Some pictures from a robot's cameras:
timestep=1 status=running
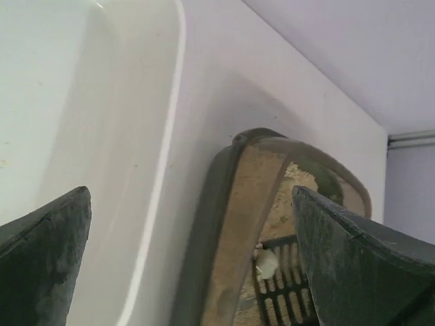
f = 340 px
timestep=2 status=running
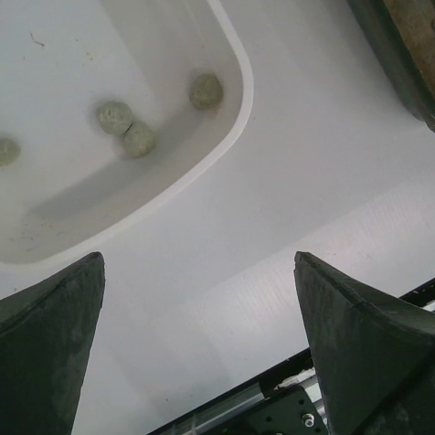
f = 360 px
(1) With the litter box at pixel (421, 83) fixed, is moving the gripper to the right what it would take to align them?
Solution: Yes.
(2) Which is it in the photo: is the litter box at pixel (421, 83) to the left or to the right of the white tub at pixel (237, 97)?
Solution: Right.
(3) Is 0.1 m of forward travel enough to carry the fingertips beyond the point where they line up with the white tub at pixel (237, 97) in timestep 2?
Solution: No.
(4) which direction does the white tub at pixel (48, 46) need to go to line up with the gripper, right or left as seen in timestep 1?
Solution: Right.
